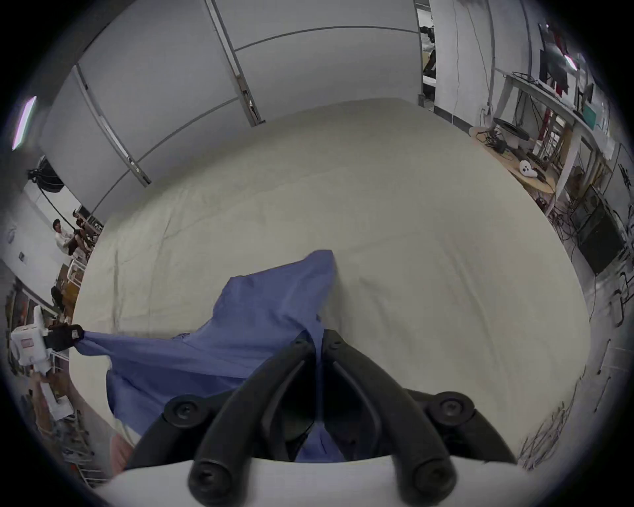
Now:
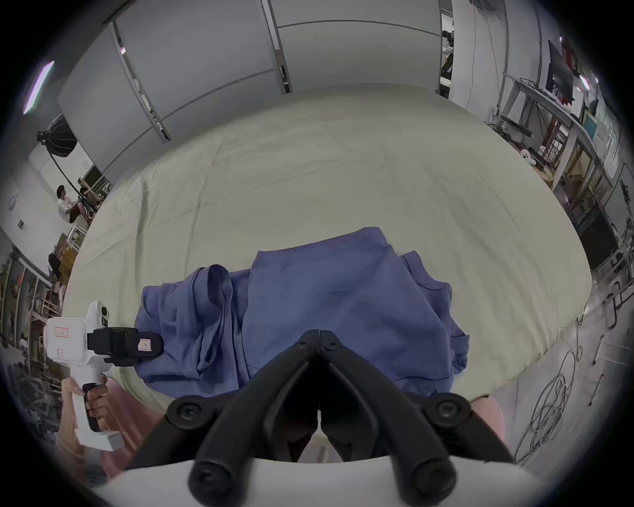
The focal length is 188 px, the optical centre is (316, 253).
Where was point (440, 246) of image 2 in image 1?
hidden
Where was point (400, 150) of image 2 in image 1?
[341, 244]
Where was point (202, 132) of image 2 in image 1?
[163, 191]
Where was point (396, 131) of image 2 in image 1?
[345, 199]
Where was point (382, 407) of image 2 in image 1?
on the gripper
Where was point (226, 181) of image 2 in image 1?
[167, 288]
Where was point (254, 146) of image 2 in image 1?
[191, 234]
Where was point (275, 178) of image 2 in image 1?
[202, 297]
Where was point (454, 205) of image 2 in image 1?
[395, 346]
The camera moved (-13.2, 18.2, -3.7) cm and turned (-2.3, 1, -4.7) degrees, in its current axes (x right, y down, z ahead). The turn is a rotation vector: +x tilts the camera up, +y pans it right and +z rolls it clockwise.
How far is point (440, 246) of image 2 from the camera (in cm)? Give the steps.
Match in image 1: hidden, so can't triangulate
Estimated depth ≈ 20.8 cm
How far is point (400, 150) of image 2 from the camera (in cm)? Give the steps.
Match in image 1: (341, 244)
Lens distortion: too large to triangulate
Estimated depth ≈ 31.0 cm
